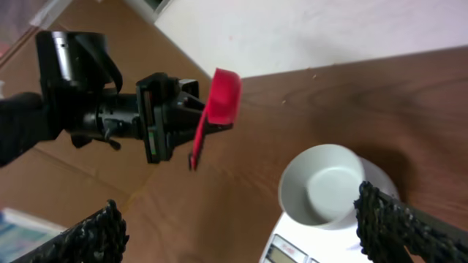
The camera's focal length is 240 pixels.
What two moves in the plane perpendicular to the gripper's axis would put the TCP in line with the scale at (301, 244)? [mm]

To center the scale at (301, 244) on the tool axis, the gripper moves 101 mm right and 225 mm down.

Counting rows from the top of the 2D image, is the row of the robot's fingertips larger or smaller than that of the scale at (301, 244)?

The row number is smaller for the robot's fingertips.

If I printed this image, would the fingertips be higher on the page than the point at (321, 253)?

Yes.

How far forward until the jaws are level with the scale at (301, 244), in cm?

The along-axis distance from the fingertips to the scale at (301, 244) works out to 17.4 cm.

